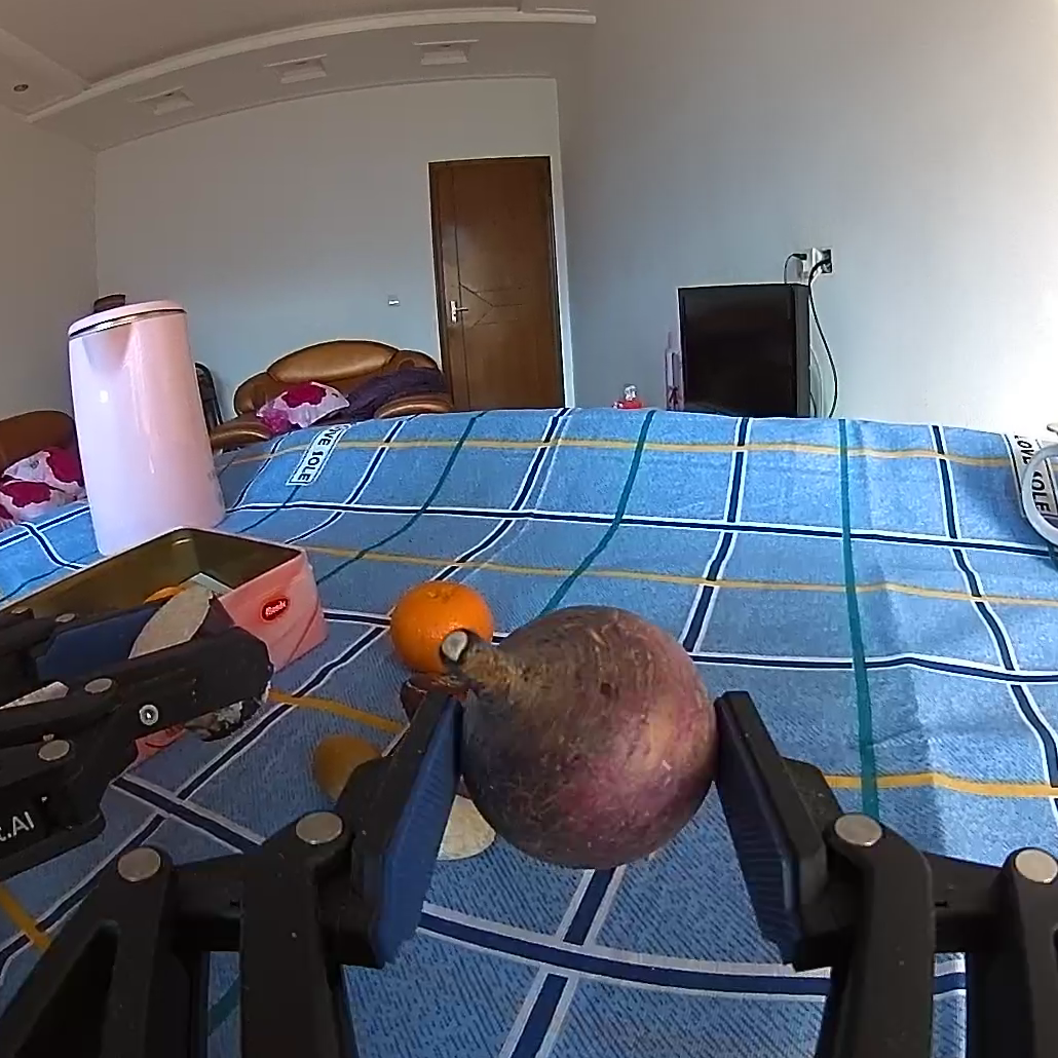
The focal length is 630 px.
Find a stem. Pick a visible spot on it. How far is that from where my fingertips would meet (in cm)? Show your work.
Where the fingertips would meet: at (588, 717), depth: about 12.9 cm
Stem: at (483, 665), depth: about 9.5 cm
Ahead = object depth - fingertip depth = 9.5 - 12.9 = -3.4 cm
Right of the fingertips: about -1.6 cm
Down from the fingertips: about -1.8 cm
Total distance = sqrt(ahead^2 + right^2 + down^2) = sqrt((-3.4)^2 + (-1.6)^2 + (-1.8)^2) = 4.2 cm
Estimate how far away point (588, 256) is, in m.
3.742
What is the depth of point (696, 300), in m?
2.026
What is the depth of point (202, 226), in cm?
340.8
